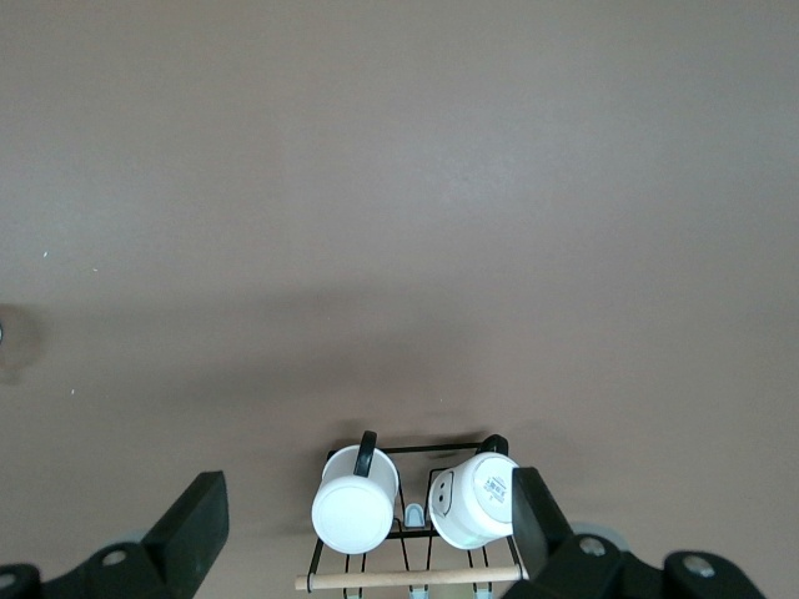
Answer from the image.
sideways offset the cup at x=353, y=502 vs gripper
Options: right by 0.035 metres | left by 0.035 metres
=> left by 0.035 metres
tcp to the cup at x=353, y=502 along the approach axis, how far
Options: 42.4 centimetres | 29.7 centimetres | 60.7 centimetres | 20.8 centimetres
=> 29.7 centimetres
